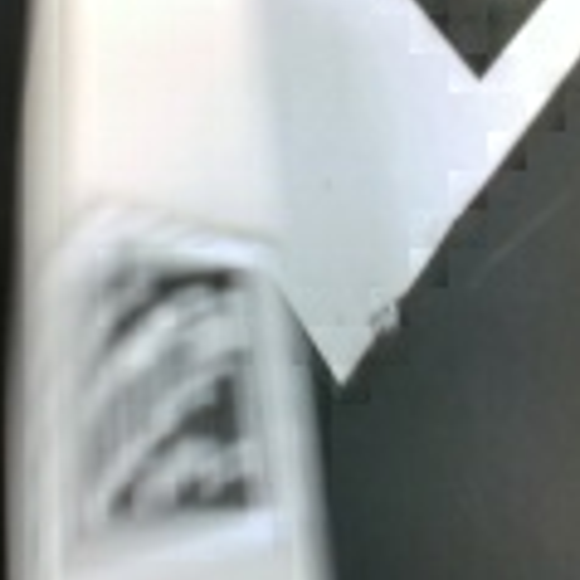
depth from camera for the spot at (31, 285)
Roughly is fine.
Relative to the camera, the spot at (31, 285) sits at a depth of 13 cm.
Tell me how far into the scene the spot at (134, 187) sits, measured from the camera. Roughly is fine.
The photo places the spot at (134, 187) at a depth of 14 cm.
What depth would a depth sensor at the camera report for the spot at (475, 528)? Roughly is fine.
The distance between the lens and the spot at (475, 528) is 12 cm.
How far from the spot at (143, 70) is the spot at (382, 338)? Roughly is fine.
Straight-line distance, the spot at (382, 338) to the spot at (143, 70): 5 cm.
Depth to the spot at (358, 226), please. Roughly is fine.
From where the picture was taken, the spot at (358, 226) is about 14 cm away.
Estimate the camera's range to the spot at (143, 70). Roughly is fine.
From the lens, the spot at (143, 70) is about 15 cm away.
Give me the depth of the spot at (382, 338). Roughly is fine.
Measured from the camera, the spot at (382, 338) is 14 cm away.
